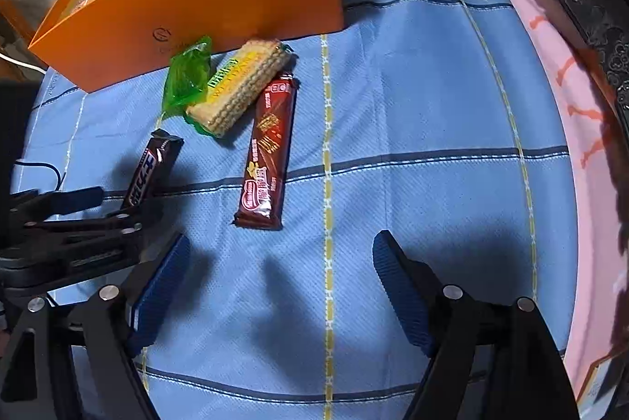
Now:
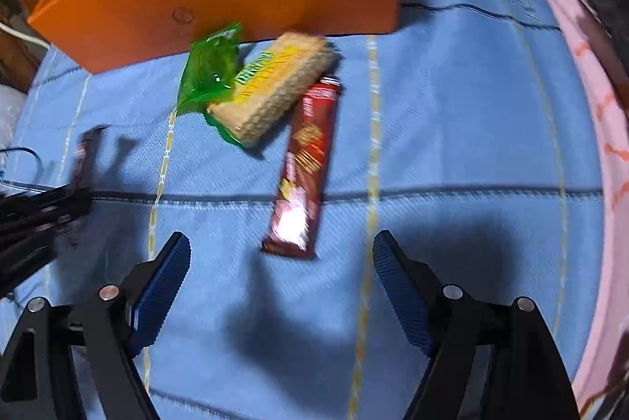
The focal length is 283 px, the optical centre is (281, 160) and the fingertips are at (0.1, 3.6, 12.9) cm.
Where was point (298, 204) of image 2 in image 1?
[263, 181]
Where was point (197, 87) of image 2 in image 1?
[176, 94]
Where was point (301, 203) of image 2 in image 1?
[264, 179]
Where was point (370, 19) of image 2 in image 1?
[318, 21]
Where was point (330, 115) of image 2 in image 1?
[286, 105]
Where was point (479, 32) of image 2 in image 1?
[426, 19]
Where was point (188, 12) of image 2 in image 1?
[165, 32]
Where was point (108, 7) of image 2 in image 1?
[98, 33]
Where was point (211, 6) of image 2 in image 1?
[184, 24]
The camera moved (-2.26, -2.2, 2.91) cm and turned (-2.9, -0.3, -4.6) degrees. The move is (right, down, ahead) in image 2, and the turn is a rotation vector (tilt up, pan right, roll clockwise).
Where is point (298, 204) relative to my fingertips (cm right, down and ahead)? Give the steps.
Match in image 1: (263, 181)
Lens distortion: small
Without the rotation = (263, 181) rotated by (2.9, 0.3, 4.6) degrees = (263, 165)
Parallax in y = 165 - 204 = -39 px
Pixels from centre = 165 - 160 = 5 px
Depth = (focal length * move down - pixels from centre * move ahead) / parallax = (283 * (-2.2) - 5 * 2.91) / (-39) = (-622.6 - 14.55) / (-39) = -637.15 / (-39) = 16.3 cm
Right of the camera = (x - centre x) * depth / focal length = (298 - 281) * 16.3 / 283 = 1.0 cm
Down from the camera = (y - centre y) * depth / focal length = (204 - 160) * 16.3 / 283 = 2.5 cm
From the fingertips = (right, down, depth) - fingertips = (1.0, 2.5, 16.3) - (0.1, 3.6, 12.9) = (0.9, -1.1, 3.4) cm
Is that point where the fingertips would close? no
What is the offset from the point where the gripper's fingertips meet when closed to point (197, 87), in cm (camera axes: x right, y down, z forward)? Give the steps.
Match in image 1: (176, 94)
Lens distortion: too large to triangulate
Depth by eye ≈ 19.4 cm
Right of the camera ≈ -6.2 cm
Down from the camera ≈ -5.2 cm
From the fingertips = (right, down, depth) - fingertips = (-6.2, -5.2, 19.4) - (0.1, 3.6, 12.9) = (-6.3, -8.8, 6.5) cm
Is that point where the fingertips would close? no
